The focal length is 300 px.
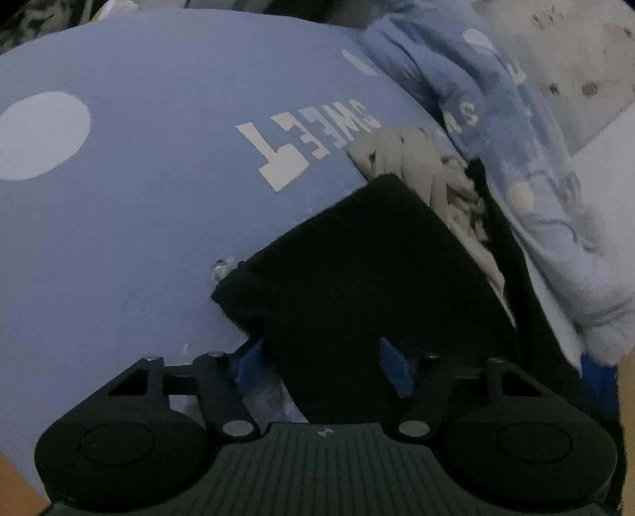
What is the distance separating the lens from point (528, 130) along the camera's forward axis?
0.485 m

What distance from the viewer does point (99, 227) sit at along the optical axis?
10.8cm

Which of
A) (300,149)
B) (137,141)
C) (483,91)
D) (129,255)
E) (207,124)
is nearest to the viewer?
(129,255)

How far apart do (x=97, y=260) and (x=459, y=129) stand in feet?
2.010

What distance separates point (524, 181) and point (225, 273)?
0.607 metres

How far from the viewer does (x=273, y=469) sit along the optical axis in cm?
4.6

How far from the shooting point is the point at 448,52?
1.515 ft

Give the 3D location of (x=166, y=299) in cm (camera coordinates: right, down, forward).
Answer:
(-7.0, 1.3, 11.7)

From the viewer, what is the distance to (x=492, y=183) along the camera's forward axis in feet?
1.700

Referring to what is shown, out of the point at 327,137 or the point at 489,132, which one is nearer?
the point at 327,137

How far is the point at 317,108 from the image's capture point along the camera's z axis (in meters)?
0.271

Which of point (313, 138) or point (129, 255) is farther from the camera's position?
point (313, 138)

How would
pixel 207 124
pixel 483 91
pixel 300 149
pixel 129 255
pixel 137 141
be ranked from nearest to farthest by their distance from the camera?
pixel 129 255
pixel 137 141
pixel 207 124
pixel 300 149
pixel 483 91

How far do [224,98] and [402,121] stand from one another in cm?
30.2

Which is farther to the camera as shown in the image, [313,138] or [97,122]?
[313,138]

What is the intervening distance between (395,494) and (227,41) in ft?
1.235

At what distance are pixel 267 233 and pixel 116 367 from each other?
107mm

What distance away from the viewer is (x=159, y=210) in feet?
0.432

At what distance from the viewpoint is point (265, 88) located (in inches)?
9.29

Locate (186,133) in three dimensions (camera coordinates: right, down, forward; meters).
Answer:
(-0.090, -0.088, 0.162)

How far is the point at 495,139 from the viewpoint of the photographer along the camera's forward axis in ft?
1.592

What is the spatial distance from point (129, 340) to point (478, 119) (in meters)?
0.631

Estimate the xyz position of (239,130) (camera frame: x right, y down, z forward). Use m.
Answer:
(-0.063, -0.100, 0.191)
